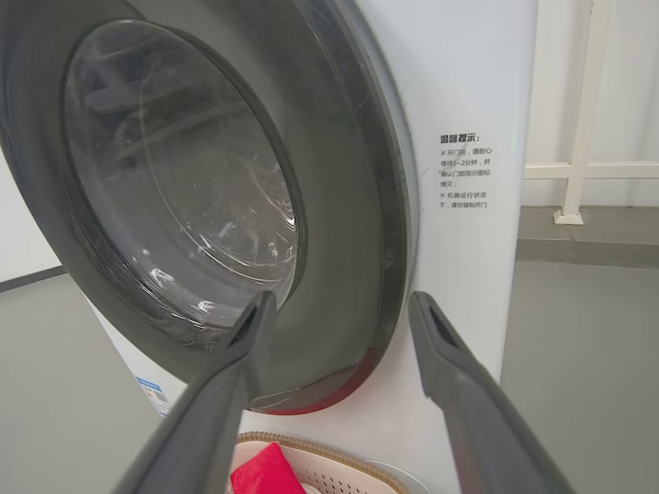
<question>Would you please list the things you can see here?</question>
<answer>Washing machine, gripper fingers, basket, red item, white railing</answer>
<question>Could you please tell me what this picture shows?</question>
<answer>A gripper with two dark fingers is in front of a white front-loading washing machine with a round dark door, and a basket holding something red is below it.</answer>
<question>Is pixel [267, 29] more in the foreground than the white railing at [585, 165]?</question>
<answer>yes</answer>
<question>Please tell me the depth of pixel [434, 197] as seen from the camera.</question>
<answer>about 22.8 cm</answer>
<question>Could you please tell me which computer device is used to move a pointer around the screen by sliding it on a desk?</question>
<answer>A mouse</answer>
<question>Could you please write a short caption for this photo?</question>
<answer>A gripper faces a front-loading washing machine above a laundry basket.</answer>
<question>Of the basket at [316, 451] and the washing machine at [463, 103], which one is farther from the camera?</question>
<answer>the basket</answer>
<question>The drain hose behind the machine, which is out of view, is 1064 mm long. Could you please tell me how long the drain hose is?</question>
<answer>The drain hose is 1064 mm long.</answer>
